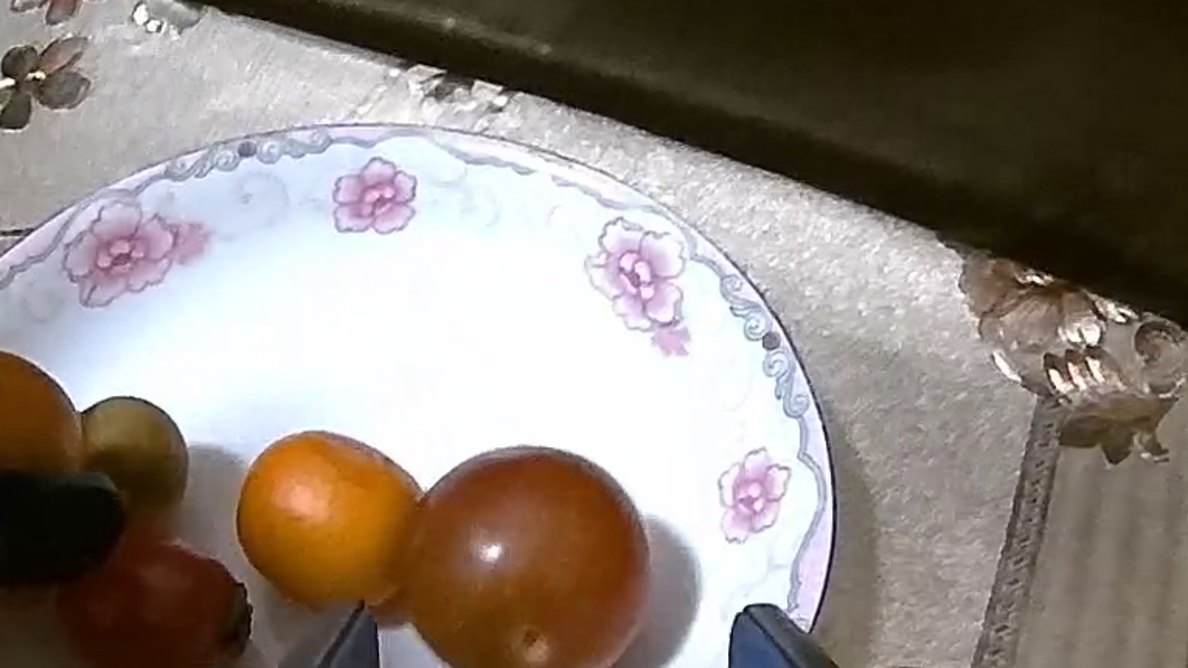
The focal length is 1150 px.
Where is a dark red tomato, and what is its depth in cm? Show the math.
Pixel: (521, 575)
Endpoints: (401, 558), (647, 578)
Apparent size = sqrt((647 - 401)^2 + (578 - 558)^2) = 247 px
Actual size ≈ 4.0 cm
Distance = focal length * actual size / apparent size = 1150 * 4.0 / 247 = 18.6 cm
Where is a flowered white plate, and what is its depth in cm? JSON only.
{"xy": [435, 295], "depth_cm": 25.3}
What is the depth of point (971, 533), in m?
0.227
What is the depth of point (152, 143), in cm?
29.8
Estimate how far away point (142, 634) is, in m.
0.178
